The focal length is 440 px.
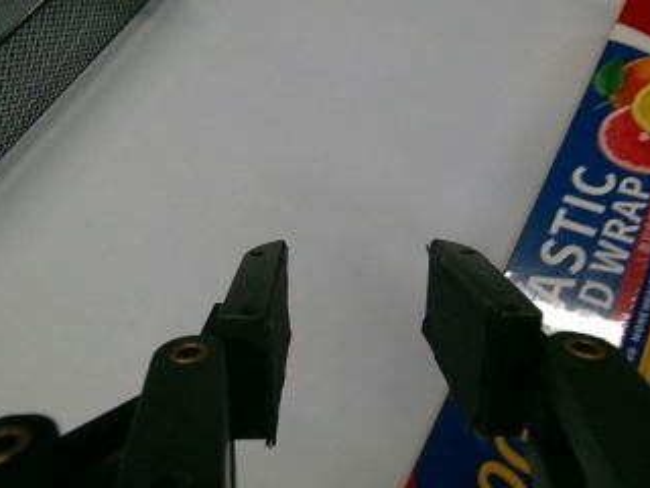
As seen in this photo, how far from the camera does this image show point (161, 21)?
1.096ft

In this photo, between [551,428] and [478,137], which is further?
[478,137]

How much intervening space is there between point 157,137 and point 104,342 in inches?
5.21

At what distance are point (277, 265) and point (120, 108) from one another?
0.858 ft

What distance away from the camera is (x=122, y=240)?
252 millimetres

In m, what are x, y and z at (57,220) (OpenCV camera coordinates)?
(-0.162, -0.014, 0.264)

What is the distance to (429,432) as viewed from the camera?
186mm

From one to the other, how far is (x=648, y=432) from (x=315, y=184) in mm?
213

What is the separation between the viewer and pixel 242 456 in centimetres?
19.8

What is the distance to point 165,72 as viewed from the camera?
30.9cm

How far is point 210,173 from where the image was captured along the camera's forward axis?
0.871ft

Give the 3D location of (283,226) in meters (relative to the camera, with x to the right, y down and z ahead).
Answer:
(-0.023, -0.010, 0.244)

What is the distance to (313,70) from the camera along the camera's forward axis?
0.959 ft

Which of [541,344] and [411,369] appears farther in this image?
[411,369]

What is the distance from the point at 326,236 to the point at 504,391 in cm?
16.9

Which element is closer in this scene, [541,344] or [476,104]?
[541,344]

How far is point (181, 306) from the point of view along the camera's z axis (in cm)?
23.1

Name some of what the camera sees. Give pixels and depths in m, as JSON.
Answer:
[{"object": "box", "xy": [602, 234], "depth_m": 0.202}, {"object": "white sheet", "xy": [196, 173], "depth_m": 0.267}]
